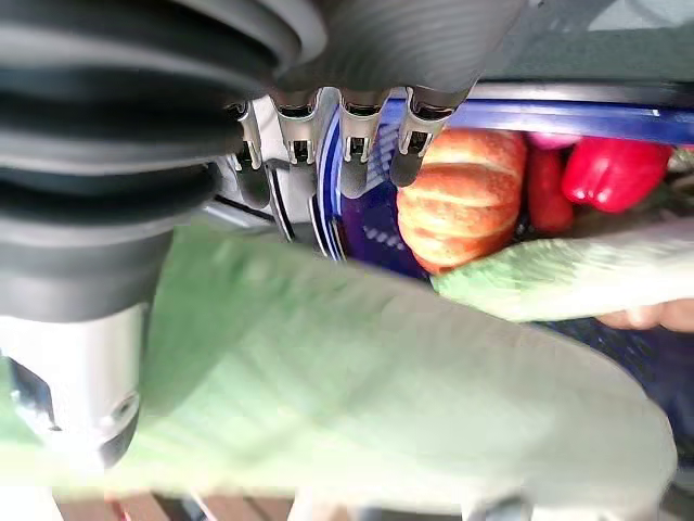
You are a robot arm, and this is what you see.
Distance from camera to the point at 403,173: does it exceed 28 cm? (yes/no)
No
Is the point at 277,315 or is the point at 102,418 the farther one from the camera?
The point at 277,315
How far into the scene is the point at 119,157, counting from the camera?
4.4 cm
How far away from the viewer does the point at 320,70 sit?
7.8 cm
